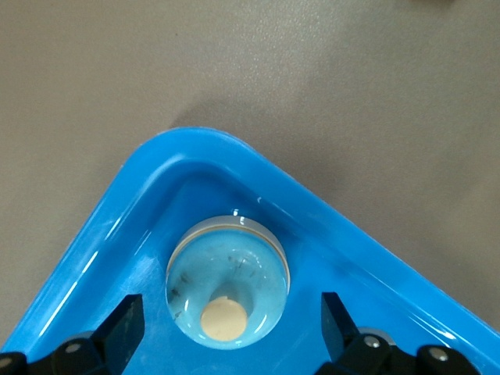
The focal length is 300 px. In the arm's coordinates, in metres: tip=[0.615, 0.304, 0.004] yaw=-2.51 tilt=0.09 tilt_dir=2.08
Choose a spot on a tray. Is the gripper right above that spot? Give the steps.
Tray: at (117, 226)
Spot straight below the gripper: (231, 298)
Error right in the image: about -0.044 m
Error up in the image: about 0.051 m
Image right, in the arm's axes = (cos(yaw), sin(yaw)) = (cos(-2.51), sin(-2.51)) = (-0.807, -0.590)
Image up, in the arm's axes = (-sin(yaw), cos(yaw)) = (0.590, -0.807)
Move = error right * image right + error up * image up = -0.044 * (-0.807, -0.590) + 0.051 * (0.590, -0.807) = (0.066, -0.015) m
New position = tip + move = (0.615, 0.304) + (0.066, -0.015) = (0.681, 0.289) m
Distance to move = sqrt(0.066^2 + (-0.015)^2) = 0.068 m
Lined up (within 0.02 m)? 0.068 >= 0.02, so no
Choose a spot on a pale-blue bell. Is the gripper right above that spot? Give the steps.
Pale-blue bell: at (227, 283)
Spot straight below the gripper: (231, 298)
Error right in the image: about 0.001 m
Error up in the image: about 0.025 m
Image right, in the arm's axes = (cos(yaw), sin(yaw)) = (cos(-2.51), sin(-2.51)) = (-0.807, -0.590)
Image up, in the arm's axes = (-sin(yaw), cos(yaw)) = (0.590, -0.807)
Move = error right * image right + error up * image up = 0.001 * (-0.807, -0.590) + 0.025 * (0.590, -0.807) = (0.014, -0.021) m
New position = tip + move = (0.615, 0.304) + (0.014, -0.021) = (0.629, 0.283) m
Distance to move = sqrt(0.014^2 + (-0.021)^2) = 0.025 m
Lined up (within 0.02 m)? 0.025 >= 0.02, so no
